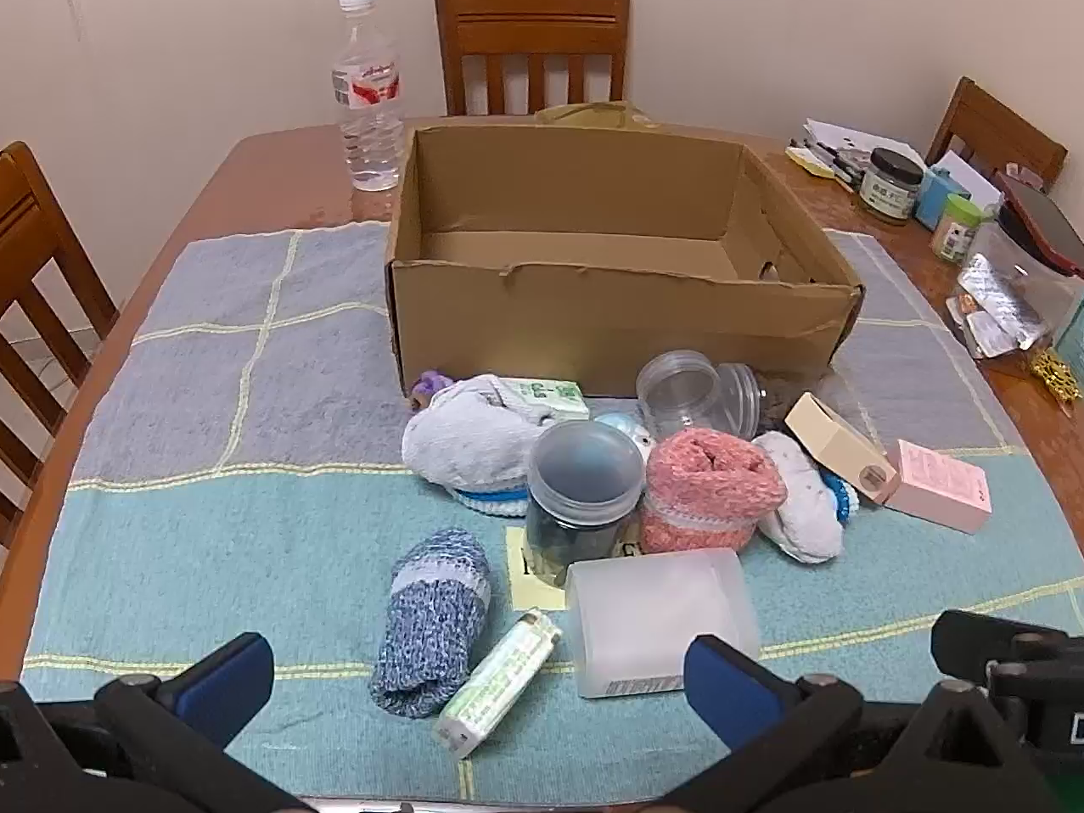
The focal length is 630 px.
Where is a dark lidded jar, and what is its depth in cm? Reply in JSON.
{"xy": [585, 488], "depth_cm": 27.3}
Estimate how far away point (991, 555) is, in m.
0.324
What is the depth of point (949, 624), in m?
0.139
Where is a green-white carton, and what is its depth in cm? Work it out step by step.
Position in the image: (500, 679)
Endpoints: (476, 666), (518, 699)
Apparent size = √((518 − 476)² + (699 − 666)²) = 53 px
True size ≈ 2.2 cm
Depth = focal length × true size ÷ apparent size = 630 × 2.2 ÷ 53 = 26.2 cm
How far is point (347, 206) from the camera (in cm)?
57.6
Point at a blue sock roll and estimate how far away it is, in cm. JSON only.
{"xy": [431, 632], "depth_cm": 25.1}
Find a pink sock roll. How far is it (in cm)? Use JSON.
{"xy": [711, 488], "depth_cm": 27.2}
